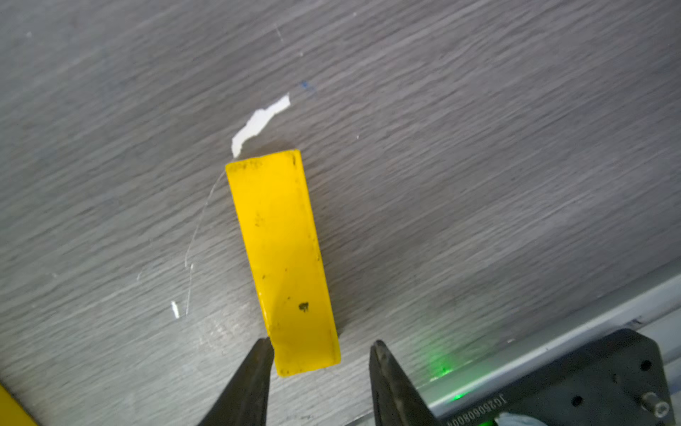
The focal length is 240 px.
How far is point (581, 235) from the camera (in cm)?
11.9
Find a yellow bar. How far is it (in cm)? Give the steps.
Location: (268, 184)
Edges: (261, 156), (311, 370)
Apparent size = sqrt((311 - 261)**2 + (370 - 156)**2) = 220 px
Physical size ~ 8.7 cm
Depth = focal length * physical size / apparent size = 240 * 8.7 / 220 = 9.5 cm
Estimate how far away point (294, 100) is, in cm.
10.2
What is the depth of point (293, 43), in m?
0.098
